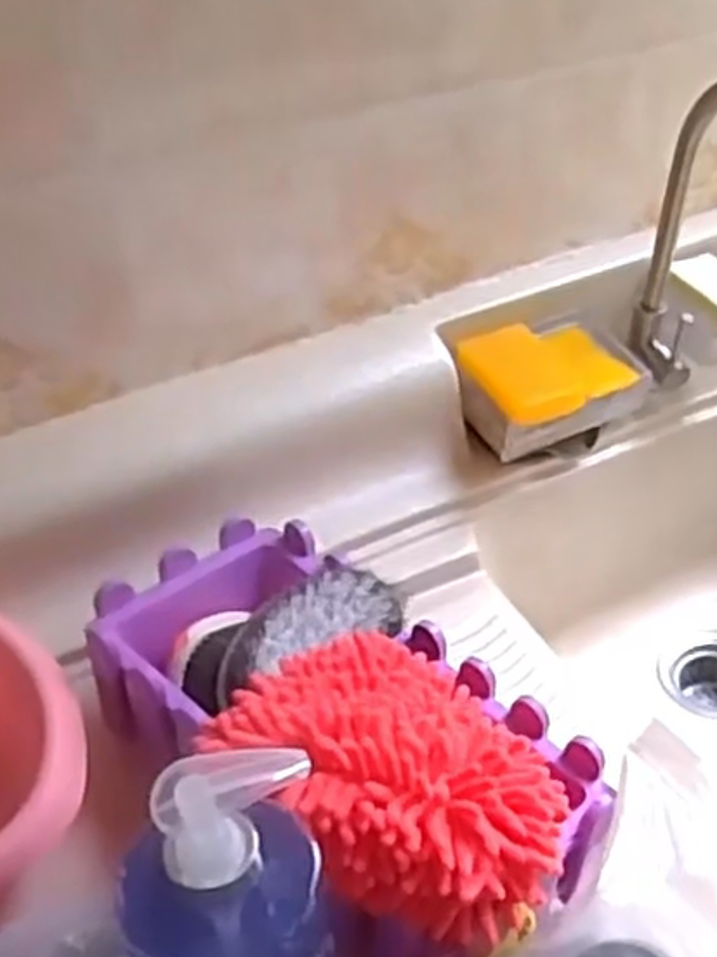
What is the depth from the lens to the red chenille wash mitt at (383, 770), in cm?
56.9
